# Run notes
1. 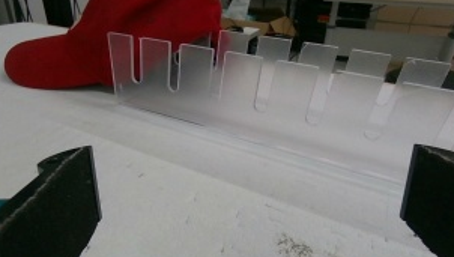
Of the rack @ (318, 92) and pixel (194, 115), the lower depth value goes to the rack @ (318, 92).
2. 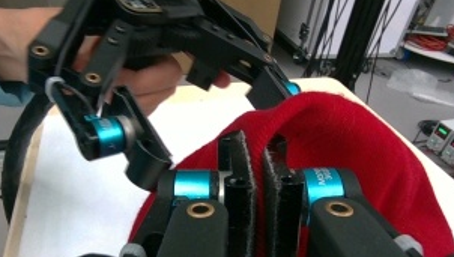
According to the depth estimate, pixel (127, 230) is 34 cm from the camera.
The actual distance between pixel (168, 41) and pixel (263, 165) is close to 12 cm.
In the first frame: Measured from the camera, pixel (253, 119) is 25 cm away.
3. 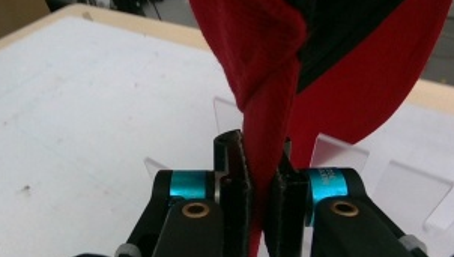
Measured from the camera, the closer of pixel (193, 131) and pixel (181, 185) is pixel (181, 185).
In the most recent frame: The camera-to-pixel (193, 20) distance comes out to 205 cm.
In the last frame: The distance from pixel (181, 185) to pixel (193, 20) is 209 cm.
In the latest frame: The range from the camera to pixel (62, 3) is 210 cm.
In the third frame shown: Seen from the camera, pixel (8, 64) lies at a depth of 45 cm.
